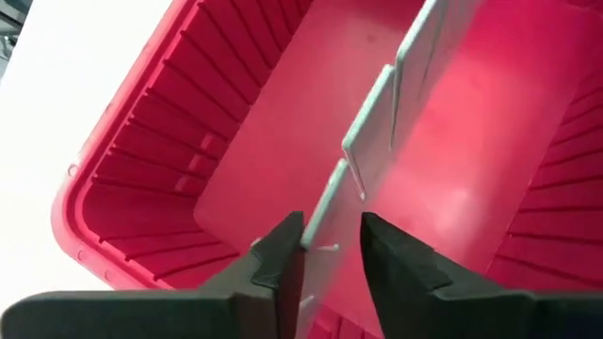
the surface at 513,82 depth value:
38.6 centimeters
depth of the surface at 431,135:
39.6 centimeters
the surface at 544,91 camera distance:
37.5 centimeters
3D distance between the surface at 513,82 and the surface at 431,135:
12.2 centimeters
point-to-point distance the surface at 544,91–the surface at 589,74:
5.2 centimeters
the surface at 493,68 distance from viewpoint:
39.5 centimeters
the surface at 589,74 camera depth:
36.7 centimeters
sensor-to-surface at 497,197 distance:
36.4 centimeters
